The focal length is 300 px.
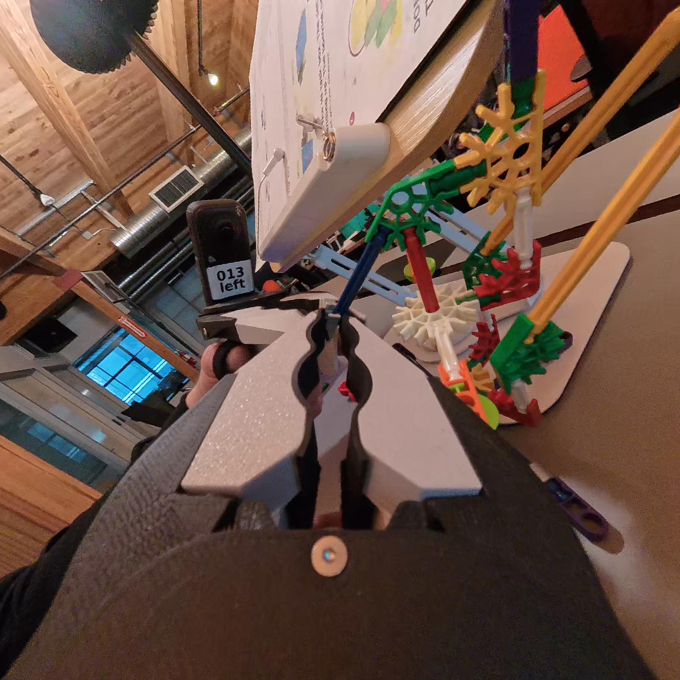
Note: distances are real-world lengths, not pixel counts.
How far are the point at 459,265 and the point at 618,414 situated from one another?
0.927 ft

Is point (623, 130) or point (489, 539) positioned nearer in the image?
point (489, 539)

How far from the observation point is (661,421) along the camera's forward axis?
5.28 inches

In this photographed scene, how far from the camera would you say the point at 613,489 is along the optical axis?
129mm

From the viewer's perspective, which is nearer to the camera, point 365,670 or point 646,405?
point 365,670

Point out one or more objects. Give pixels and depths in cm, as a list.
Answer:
- table (639, 473): 12.6 cm

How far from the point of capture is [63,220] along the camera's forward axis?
4047mm

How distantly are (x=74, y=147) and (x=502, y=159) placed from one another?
14.771ft

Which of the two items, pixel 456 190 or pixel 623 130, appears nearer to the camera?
pixel 456 190

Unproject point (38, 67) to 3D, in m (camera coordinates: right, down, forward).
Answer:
(-2.083, -1.873, 2.091)

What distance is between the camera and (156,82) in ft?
11.625

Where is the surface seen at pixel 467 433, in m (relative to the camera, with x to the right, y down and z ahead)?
(0.032, 0.023, 0.076)

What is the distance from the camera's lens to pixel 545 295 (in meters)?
0.095

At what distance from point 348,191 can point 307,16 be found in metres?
0.146

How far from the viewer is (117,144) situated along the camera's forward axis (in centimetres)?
381.5

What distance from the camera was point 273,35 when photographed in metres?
0.288

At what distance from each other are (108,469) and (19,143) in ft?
12.214

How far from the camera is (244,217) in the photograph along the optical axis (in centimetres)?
25.2
